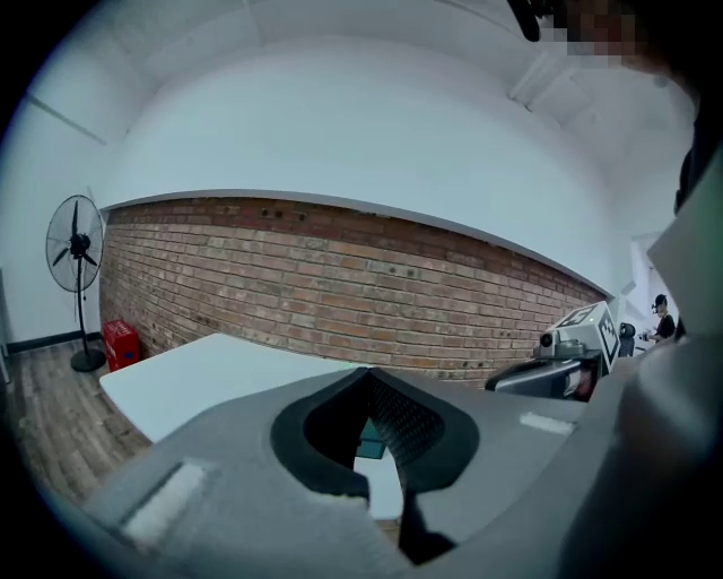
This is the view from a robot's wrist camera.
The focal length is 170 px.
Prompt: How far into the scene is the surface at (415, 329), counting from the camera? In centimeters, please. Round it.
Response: 76

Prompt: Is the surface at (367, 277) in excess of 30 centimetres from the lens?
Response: Yep

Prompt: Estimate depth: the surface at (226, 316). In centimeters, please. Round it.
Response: 71

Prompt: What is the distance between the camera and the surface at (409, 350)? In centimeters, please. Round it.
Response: 76

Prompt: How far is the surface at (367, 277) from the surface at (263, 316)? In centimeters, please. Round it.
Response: 51

